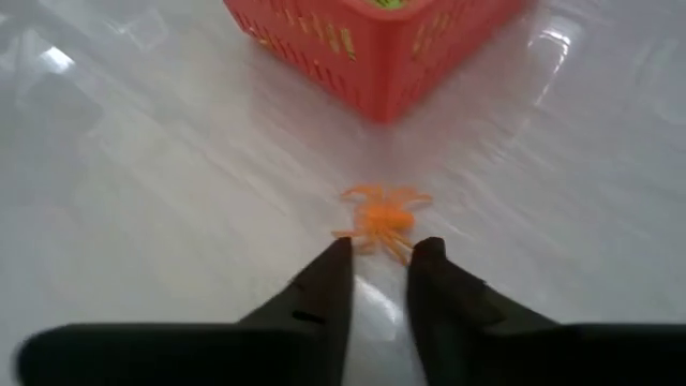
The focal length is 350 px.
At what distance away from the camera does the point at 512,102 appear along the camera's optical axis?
0.451ft

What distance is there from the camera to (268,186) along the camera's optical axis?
0.124 meters

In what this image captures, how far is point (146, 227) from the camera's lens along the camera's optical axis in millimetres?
119

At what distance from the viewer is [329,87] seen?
13.8 cm

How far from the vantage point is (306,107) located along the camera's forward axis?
0.141 metres

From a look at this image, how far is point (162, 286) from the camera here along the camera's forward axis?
0.109 metres

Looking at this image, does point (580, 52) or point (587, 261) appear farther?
point (580, 52)

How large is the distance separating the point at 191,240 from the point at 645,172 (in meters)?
0.158

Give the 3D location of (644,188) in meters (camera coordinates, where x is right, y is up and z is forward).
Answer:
(0.101, 0.002, 0.117)

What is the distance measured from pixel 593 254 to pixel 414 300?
0.202ft

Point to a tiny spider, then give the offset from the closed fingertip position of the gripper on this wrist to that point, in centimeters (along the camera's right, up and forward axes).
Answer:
[382,222], offset (0.0, 0.9, 0.7)

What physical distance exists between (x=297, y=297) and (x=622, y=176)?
0.120 metres

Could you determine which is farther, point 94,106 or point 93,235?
point 94,106

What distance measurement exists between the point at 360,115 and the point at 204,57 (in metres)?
0.080

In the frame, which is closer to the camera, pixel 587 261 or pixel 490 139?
pixel 587 261

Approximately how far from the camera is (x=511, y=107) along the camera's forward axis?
136 mm

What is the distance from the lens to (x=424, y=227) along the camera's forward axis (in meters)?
0.115

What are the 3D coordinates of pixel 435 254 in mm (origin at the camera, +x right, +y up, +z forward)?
(23, -17, 94)
